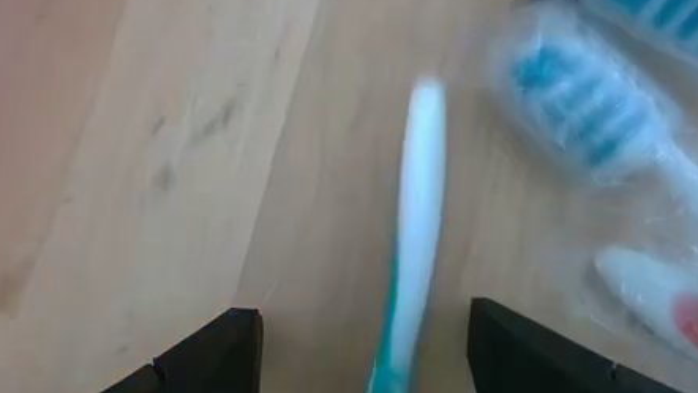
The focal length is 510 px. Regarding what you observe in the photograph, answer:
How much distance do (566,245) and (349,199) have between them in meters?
0.042

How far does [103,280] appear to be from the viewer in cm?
9.9

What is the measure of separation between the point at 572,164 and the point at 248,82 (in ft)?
0.216

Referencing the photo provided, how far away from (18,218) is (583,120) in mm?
113

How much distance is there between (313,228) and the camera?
10.1 centimetres

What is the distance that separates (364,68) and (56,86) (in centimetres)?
6.4

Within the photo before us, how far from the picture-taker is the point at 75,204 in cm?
10.0

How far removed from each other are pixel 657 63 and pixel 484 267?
5.2 cm

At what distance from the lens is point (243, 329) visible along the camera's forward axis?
8.6 centimetres

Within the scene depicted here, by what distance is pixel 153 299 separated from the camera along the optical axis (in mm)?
98

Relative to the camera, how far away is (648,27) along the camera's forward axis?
10.2cm

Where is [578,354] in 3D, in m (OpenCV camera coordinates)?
(0.035, 0.024, 0.079)

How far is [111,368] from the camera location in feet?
0.316

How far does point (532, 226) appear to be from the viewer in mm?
100

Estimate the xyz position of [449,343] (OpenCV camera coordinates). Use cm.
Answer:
(1.9, 2.8, 9.8)

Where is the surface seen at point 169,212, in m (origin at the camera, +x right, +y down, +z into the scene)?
(-0.036, 0.003, 0.100)

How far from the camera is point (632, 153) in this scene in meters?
0.099

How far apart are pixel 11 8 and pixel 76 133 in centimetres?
3.2
